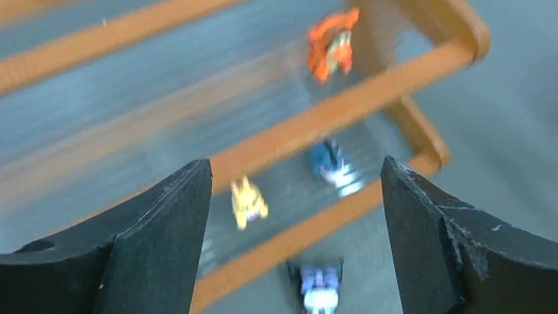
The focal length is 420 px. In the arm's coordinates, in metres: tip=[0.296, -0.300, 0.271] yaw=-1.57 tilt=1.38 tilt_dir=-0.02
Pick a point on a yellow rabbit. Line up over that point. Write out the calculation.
Yellow rabbit: at (249, 205)
Spot straight below the gripper: (278, 274)
Error right in the picture ≈ -0.025 m
Error up in the picture ≈ 0.045 m
Picture right, in the arm's axes = (cos(yaw), sin(yaw)) = (cos(-1.57), sin(-1.57)) = (0.001, -1.000)
Picture up, in the arm's axes = (-sin(yaw), cos(yaw)) = (1.000, 0.001)
Move = error right · picture right + error up · picture up = -0.025 · (0.001, -1.000) + 0.045 · (1.000, 0.001) = (0.045, 0.025) m
Goal = tip + move = (0.296, -0.300) + (0.045, 0.025) = (0.341, -0.275) m
Distance to move = √(0.045² + 0.025²) = 0.051 m
Lined up before moving (within 0.02 m)? 0.051 ≥ 0.02, so no
